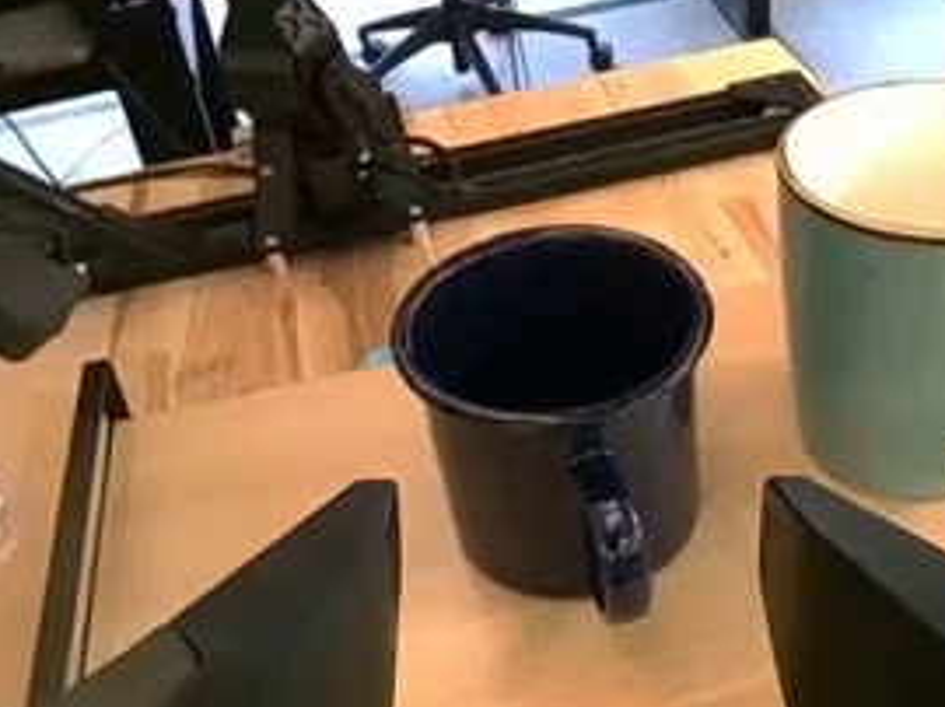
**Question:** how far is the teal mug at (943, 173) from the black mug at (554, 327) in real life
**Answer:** 14.0 cm

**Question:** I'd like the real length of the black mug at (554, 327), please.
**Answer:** 12.6 cm

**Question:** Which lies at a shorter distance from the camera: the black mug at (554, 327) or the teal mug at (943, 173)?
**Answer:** The teal mug

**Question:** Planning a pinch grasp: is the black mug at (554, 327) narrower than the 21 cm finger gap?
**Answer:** Yes

